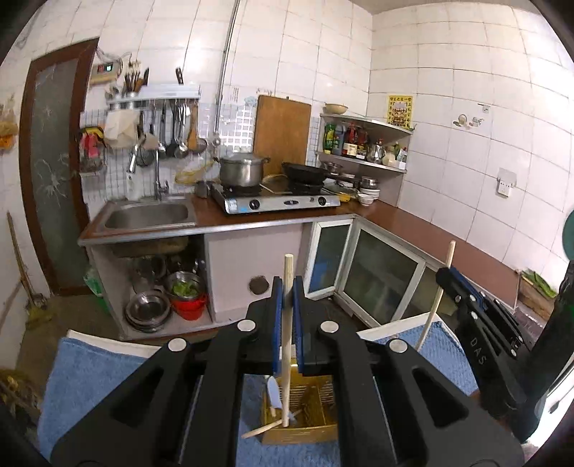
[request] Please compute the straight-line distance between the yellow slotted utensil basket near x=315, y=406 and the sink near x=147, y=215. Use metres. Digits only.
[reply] 1.102
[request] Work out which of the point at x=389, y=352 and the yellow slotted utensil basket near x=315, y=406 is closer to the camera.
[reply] point at x=389, y=352
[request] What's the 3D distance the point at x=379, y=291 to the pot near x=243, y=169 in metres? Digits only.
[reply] 1.080
